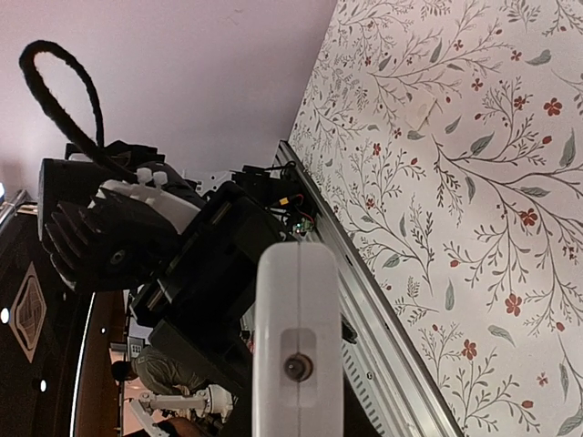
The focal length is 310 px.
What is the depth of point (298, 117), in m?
0.710
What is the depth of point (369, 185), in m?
0.430
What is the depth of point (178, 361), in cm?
14.4
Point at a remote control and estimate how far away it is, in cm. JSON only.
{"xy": [296, 301], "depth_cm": 5.6}
